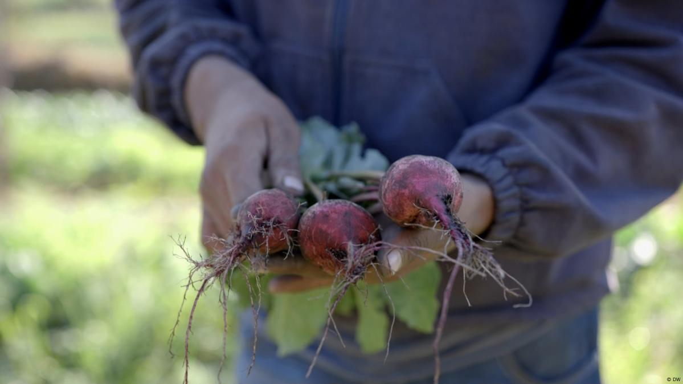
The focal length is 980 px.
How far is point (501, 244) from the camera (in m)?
0.72
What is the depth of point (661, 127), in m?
0.73
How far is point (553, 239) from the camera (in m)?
0.72
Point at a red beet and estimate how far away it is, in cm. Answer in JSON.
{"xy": [244, 240], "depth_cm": 67.8}
